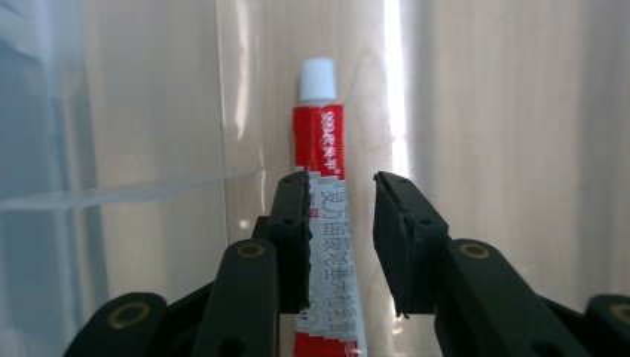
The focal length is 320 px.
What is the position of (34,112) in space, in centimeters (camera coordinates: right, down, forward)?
(-13.0, -3.1, 14.9)

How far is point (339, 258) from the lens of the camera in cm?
9.7

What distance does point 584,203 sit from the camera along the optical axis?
147 millimetres

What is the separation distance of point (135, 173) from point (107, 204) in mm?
21

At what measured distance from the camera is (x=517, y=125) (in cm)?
14.5

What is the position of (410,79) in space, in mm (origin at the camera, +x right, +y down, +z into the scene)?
(43, -44, 144)

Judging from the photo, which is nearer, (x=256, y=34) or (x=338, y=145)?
(x=338, y=145)

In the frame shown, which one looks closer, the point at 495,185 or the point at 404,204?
the point at 404,204

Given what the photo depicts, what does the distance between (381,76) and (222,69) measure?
0.072 metres

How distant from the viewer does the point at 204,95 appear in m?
0.147

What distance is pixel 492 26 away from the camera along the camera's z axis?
0.465 ft

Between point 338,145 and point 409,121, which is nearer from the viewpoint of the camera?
point 338,145

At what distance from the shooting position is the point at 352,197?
0.489ft

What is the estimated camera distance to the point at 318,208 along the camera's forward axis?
0.099m

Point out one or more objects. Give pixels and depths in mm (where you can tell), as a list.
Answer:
- tube (342,238): 97 mm
- white cap (318,79): 106 mm
- clear divider wall (134,195)

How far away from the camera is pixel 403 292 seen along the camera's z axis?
0.241ft

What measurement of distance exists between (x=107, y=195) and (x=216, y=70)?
7.8 cm

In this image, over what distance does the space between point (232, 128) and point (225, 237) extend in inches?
2.00
